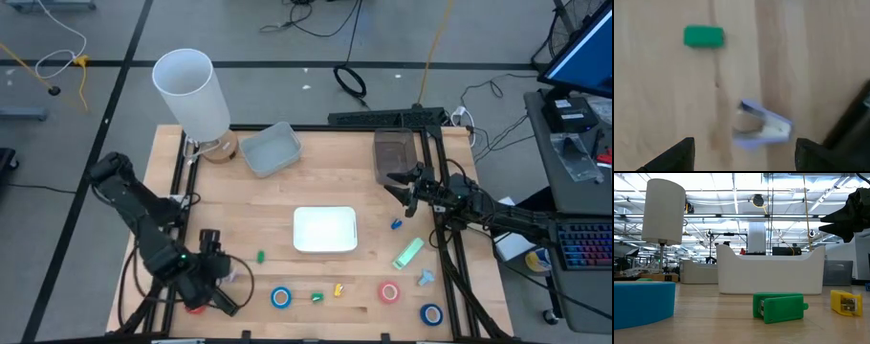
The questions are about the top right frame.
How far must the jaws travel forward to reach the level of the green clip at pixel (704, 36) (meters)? 0.139
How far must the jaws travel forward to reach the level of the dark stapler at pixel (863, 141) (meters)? 0.059
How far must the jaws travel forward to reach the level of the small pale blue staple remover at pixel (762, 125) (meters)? 0.114
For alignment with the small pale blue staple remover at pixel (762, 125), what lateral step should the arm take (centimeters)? 3.0 right
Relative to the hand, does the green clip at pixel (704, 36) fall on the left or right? left
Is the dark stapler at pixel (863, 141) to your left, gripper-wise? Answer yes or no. no
